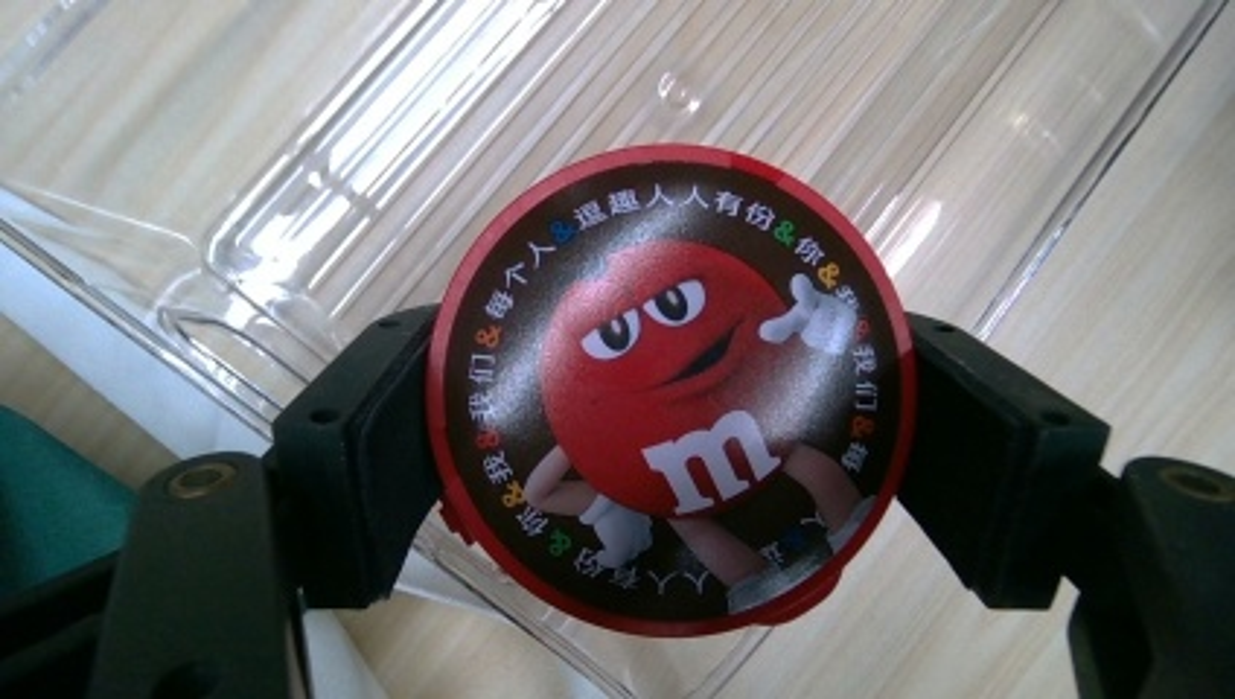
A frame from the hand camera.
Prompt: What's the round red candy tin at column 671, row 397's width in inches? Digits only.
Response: 2.6

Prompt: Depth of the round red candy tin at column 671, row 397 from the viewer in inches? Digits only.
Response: 3.3

